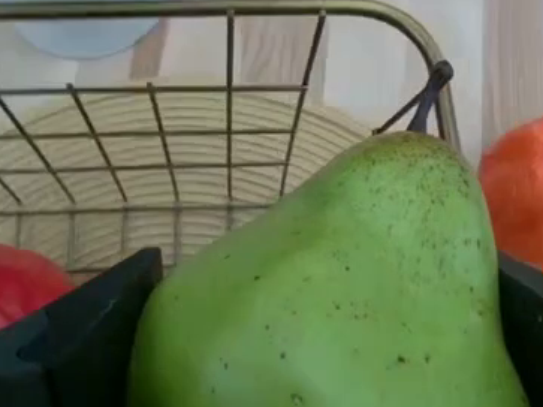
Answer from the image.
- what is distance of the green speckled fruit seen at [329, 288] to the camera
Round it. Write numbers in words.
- Seven centimetres
